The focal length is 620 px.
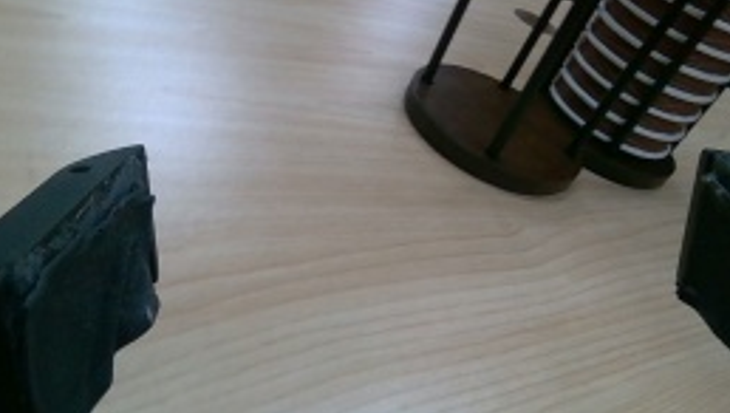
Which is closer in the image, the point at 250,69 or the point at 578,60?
the point at 250,69

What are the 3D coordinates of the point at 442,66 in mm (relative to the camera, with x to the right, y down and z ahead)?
(47, -86, 371)

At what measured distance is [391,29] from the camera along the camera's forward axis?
41.9 centimetres

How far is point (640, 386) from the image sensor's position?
0.797 ft

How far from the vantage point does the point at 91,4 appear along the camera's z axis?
295 millimetres

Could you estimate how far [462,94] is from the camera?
1.158ft

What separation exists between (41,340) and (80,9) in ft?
0.880

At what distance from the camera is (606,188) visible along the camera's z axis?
36.3cm

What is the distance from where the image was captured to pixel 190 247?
20.7cm

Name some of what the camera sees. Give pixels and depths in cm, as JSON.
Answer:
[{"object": "holder", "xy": [493, 94], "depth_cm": 37.0}]

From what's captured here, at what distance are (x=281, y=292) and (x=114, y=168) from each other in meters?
0.127

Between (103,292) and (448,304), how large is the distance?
170 mm

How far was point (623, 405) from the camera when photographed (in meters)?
0.231

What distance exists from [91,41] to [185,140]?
0.245 feet

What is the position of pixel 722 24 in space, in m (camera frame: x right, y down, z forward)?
(0.186, -0.095, 0.315)

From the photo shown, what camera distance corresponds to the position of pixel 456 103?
341 mm

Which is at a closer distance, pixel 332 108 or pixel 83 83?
pixel 83 83

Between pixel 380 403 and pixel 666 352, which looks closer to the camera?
pixel 380 403
